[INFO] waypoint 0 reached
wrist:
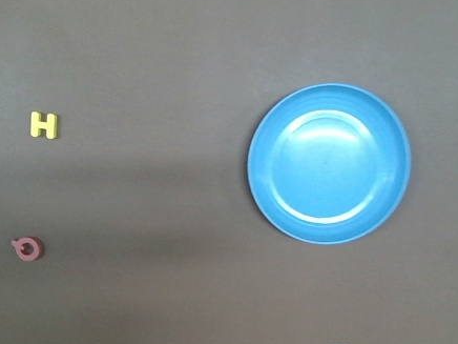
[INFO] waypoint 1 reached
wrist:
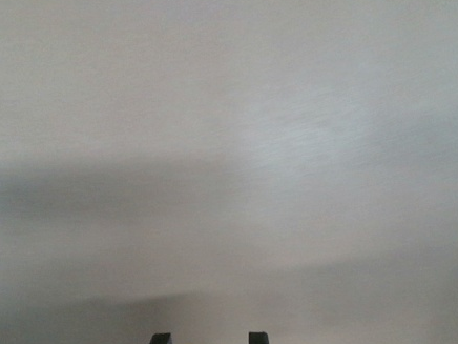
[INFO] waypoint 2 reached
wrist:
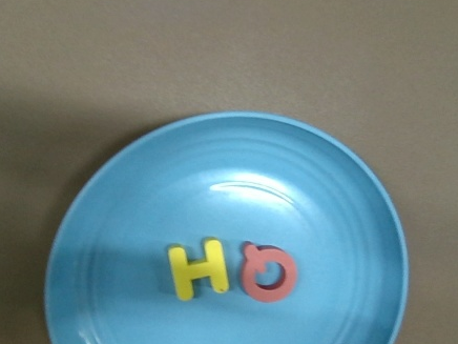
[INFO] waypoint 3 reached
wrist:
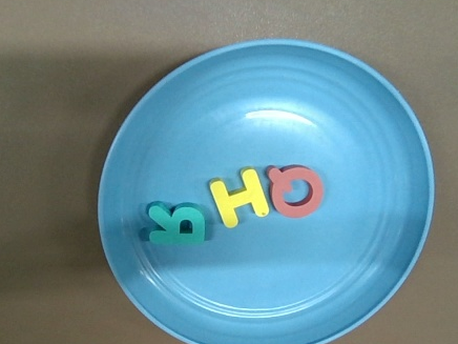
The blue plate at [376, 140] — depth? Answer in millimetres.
Around 245 millimetres.

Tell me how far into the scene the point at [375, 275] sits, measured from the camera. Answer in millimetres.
It's 263 millimetres away.

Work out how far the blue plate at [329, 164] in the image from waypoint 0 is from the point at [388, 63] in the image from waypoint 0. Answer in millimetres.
Best guess: 142 millimetres.

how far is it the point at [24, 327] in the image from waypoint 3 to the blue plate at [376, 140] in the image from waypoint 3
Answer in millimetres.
Close to 261 millimetres.

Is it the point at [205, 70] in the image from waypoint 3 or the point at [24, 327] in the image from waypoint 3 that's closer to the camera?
That would be the point at [205, 70] in the image from waypoint 3.

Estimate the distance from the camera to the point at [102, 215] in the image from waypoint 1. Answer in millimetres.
223 millimetres, roughly.

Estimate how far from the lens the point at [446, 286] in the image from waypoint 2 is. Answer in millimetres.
It's roughly 262 millimetres from the lens.

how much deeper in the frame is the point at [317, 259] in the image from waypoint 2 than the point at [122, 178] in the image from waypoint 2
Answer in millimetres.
I'd say 34 millimetres.

